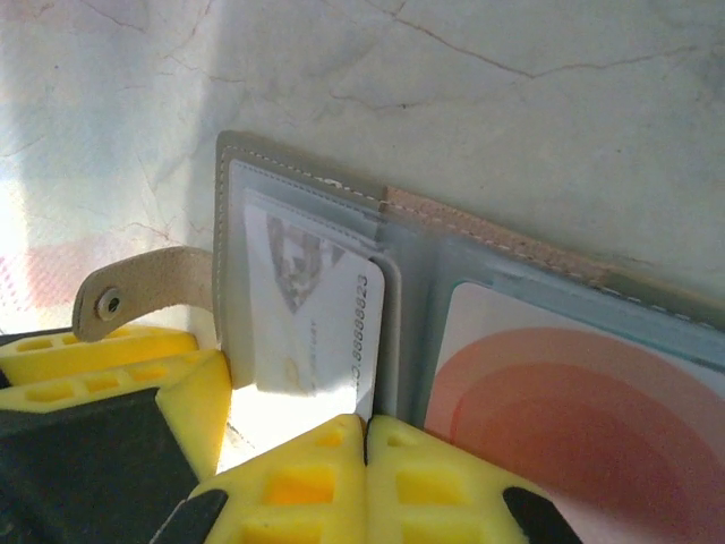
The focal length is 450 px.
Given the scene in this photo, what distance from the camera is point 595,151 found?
0.069 m

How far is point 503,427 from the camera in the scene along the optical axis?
83 millimetres

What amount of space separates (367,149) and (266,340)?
0.065m

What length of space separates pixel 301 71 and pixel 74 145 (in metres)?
0.146

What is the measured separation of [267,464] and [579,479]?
0.174ft

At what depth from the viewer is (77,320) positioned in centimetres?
12.2

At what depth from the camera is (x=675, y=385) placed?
64 millimetres

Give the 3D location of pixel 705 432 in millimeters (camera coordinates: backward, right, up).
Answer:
(-62, 49, -22)

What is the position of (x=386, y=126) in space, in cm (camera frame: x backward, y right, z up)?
(-9.2, 0.6, 3.1)

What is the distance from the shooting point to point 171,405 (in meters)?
0.117

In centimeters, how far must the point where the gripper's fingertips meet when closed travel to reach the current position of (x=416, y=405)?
1.4

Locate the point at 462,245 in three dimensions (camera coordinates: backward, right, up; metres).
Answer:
(-0.083, 0.020, 0.005)

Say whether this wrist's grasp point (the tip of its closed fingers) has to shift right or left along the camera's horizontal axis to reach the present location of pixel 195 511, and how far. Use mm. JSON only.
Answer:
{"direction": "left", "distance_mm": 23}

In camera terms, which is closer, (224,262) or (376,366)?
(376,366)

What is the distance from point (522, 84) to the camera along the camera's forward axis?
0.074m

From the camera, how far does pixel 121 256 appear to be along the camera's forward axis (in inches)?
7.57

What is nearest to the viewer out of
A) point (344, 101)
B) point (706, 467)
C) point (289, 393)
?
point (706, 467)

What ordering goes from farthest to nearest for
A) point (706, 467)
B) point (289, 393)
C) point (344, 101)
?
1. point (289, 393)
2. point (344, 101)
3. point (706, 467)

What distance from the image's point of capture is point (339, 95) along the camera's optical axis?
0.098 metres

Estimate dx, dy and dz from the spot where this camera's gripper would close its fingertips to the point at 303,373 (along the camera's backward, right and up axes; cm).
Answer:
(-2.9, -1.6, 0.8)

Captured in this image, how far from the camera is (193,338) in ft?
0.552

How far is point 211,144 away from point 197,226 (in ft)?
0.096

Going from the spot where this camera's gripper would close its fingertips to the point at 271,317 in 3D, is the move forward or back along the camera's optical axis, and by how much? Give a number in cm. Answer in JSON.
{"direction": "forward", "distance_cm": 3.4}

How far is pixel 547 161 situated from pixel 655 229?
0.019 meters

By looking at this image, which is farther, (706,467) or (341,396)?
(341,396)

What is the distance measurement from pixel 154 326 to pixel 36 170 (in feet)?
0.449

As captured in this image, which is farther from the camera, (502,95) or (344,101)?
(344,101)
